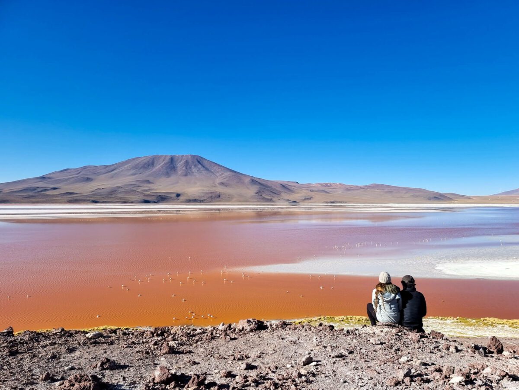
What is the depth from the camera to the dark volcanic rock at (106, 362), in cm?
527.0
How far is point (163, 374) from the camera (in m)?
4.652
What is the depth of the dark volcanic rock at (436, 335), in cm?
650.4
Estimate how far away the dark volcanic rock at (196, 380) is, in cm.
453.9
